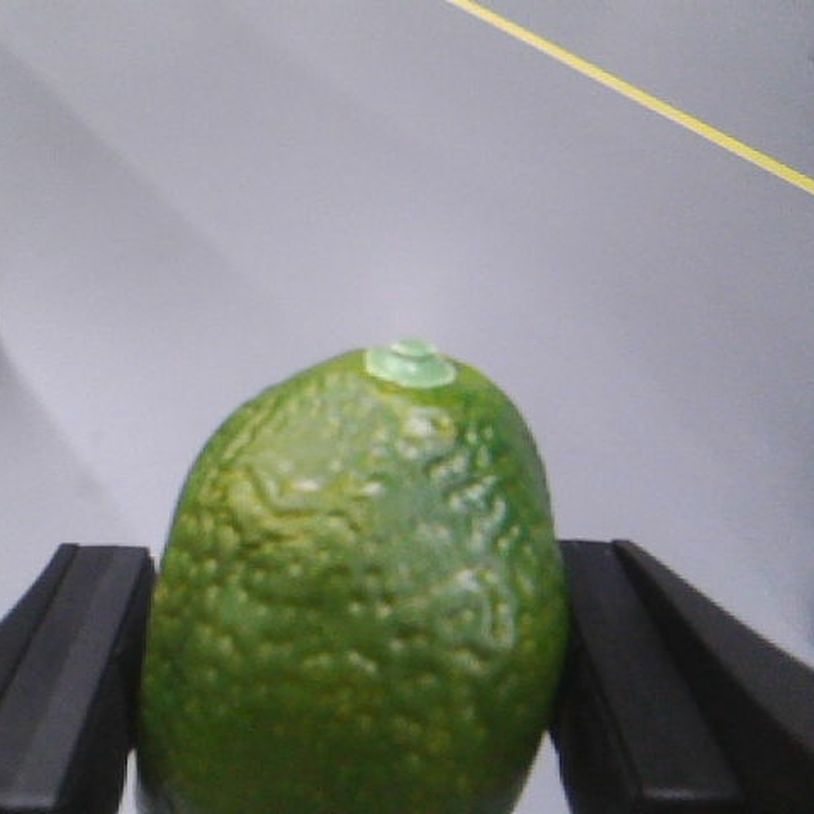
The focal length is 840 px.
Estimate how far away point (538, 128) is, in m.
2.30
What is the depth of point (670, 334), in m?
1.76
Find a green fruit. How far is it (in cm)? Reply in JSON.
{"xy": [356, 631], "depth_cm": 10.0}
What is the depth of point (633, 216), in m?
2.05
